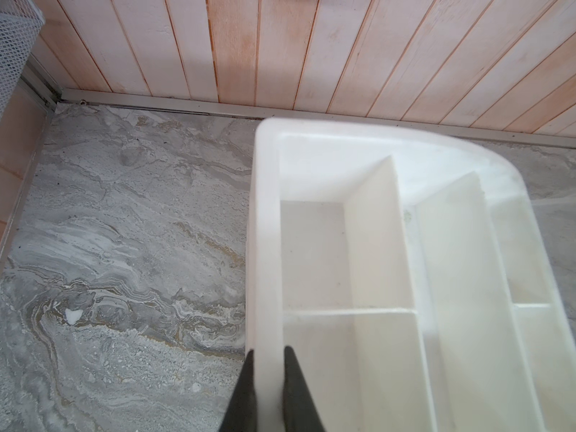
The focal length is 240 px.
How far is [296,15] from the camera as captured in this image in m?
0.314

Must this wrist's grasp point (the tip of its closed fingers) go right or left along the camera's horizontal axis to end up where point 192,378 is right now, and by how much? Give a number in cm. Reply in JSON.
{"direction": "left", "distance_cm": 11.1}

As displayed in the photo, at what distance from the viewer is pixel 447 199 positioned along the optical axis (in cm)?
16.8

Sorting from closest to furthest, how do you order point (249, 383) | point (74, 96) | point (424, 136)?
point (249, 383), point (424, 136), point (74, 96)

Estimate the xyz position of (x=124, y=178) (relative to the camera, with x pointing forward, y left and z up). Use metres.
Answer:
(0.345, 0.245, 0.052)

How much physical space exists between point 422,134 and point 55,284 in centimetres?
42.3

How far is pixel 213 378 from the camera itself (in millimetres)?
290

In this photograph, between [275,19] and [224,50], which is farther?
[224,50]

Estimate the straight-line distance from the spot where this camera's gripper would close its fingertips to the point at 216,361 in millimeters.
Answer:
249

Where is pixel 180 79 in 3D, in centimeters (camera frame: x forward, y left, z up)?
(38.6, 17.7, 20.8)

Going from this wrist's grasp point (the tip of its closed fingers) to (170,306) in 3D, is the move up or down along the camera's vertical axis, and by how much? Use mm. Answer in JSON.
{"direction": "down", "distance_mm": 59}

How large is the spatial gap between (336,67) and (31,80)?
1.525 ft

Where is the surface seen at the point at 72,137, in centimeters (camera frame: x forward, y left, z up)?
(35.1, 33.3, 11.3)

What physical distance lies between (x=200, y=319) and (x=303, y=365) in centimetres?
20.5

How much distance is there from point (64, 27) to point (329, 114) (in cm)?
40.8

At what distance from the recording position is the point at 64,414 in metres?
0.254

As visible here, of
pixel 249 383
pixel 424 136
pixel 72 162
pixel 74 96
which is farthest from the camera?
pixel 74 96

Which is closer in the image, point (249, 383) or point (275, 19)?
point (249, 383)

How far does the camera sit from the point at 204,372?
29.0cm

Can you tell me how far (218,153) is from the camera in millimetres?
382

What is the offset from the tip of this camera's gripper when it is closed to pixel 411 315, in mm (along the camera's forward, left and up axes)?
(30, -68, 6)

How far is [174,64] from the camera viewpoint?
0.365 m

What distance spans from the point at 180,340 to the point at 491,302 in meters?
0.311

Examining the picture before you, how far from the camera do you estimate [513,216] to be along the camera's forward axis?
6.25 inches

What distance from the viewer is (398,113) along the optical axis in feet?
1.522

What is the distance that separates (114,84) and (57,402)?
42.9 cm
